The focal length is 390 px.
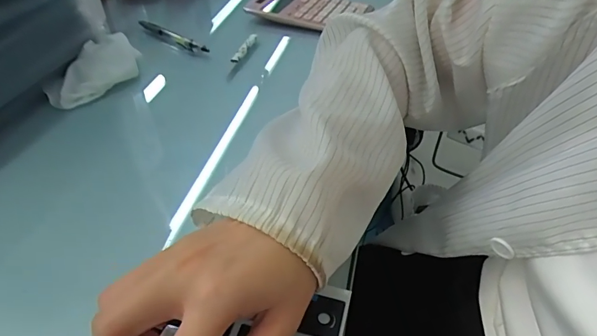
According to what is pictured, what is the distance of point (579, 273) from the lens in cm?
21.9

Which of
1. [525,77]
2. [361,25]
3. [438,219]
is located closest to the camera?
[525,77]

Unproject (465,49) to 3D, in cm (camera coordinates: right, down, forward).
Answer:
(12.2, -8.7, 28.9)

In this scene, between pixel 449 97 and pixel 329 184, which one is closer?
pixel 329 184

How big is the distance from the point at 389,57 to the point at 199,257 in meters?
0.21

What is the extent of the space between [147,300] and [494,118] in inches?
11.65

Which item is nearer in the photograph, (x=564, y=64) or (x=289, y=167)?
(x=289, y=167)

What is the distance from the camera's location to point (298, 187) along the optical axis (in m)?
0.22

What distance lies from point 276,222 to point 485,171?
7.93 inches

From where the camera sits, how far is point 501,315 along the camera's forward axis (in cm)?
31.1

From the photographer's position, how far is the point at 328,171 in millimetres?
230

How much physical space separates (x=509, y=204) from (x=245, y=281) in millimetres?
182

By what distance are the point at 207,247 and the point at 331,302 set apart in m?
0.10

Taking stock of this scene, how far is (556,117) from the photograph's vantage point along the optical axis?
0.796ft

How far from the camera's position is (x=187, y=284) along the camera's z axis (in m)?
0.19

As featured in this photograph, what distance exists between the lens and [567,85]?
0.757ft

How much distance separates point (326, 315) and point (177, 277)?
105 mm

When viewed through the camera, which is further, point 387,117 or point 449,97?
point 449,97

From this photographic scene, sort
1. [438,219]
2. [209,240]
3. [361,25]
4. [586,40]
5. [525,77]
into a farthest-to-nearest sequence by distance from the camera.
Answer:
[438,219]
[361,25]
[525,77]
[586,40]
[209,240]

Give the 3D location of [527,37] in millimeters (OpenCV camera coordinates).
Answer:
(148, -84, 255)

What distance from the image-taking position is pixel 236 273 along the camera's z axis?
0.635 ft

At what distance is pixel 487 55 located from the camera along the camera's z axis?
0.28 metres

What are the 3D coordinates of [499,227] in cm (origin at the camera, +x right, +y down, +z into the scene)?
(13.7, 4.1, 26.8)
